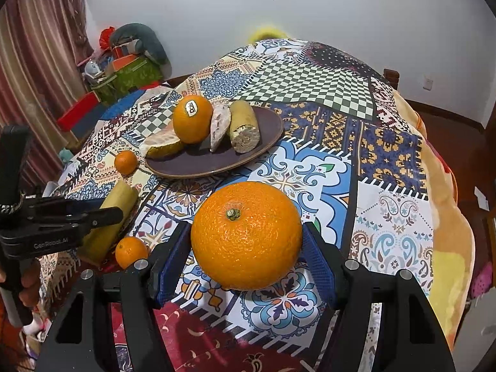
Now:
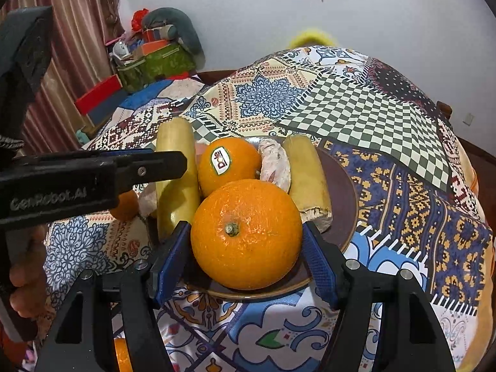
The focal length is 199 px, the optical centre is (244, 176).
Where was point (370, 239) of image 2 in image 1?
[294, 143]
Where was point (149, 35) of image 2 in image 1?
[118, 51]
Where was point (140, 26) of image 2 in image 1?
[108, 44]
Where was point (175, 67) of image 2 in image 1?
[144, 79]
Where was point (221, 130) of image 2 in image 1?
hidden
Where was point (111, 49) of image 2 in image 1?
[83, 69]
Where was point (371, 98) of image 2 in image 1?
[307, 71]
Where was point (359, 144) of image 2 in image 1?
[291, 100]
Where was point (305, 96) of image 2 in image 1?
[252, 78]
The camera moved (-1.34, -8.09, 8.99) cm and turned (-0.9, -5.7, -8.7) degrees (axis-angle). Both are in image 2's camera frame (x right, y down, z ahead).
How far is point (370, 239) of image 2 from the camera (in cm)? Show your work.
Match in image 1: (294, 143)
Lens distortion: too large to triangulate
Depth by eye ≈ 13.0 cm
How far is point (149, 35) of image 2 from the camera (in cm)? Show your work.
Match in image 1: (118, 51)
Lens distortion: too large to triangulate
Depth by eye ≈ 112.6 cm
